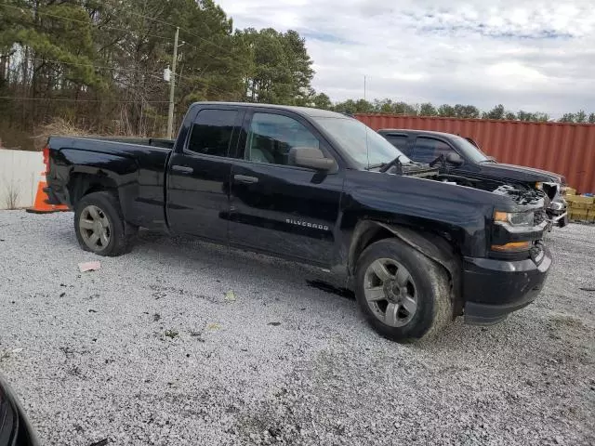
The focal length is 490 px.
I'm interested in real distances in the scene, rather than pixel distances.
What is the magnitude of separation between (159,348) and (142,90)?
35991 mm

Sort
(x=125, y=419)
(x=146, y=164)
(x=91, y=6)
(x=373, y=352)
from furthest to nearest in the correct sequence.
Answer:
(x=91, y=6) > (x=146, y=164) > (x=373, y=352) > (x=125, y=419)

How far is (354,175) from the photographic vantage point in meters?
4.12

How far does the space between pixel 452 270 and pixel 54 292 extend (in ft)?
11.6

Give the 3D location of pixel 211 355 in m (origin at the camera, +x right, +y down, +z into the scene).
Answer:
(-0.62, 0.95, 3.54)

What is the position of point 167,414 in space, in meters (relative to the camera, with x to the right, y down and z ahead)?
(-0.74, 1.09, 2.80)

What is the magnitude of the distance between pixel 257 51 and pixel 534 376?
52065 mm

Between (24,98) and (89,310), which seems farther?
(24,98)

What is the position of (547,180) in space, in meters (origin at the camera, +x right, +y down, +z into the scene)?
(4.32, -0.73, 8.54)

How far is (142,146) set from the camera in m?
5.45

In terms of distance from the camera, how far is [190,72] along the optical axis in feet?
126

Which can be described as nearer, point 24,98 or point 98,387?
point 98,387

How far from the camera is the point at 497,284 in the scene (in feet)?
11.6

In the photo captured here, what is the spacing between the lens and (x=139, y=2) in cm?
3525

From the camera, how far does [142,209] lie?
5402 millimetres

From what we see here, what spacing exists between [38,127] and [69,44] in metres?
6.28

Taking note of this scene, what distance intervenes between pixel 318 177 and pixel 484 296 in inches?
64.6

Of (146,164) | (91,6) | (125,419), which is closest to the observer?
(125,419)

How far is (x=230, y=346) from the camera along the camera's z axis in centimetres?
371

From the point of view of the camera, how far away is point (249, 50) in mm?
39969

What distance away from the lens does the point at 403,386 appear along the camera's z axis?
10.8ft

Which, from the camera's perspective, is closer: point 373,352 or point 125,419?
point 125,419

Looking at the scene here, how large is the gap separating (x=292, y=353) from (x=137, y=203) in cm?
274
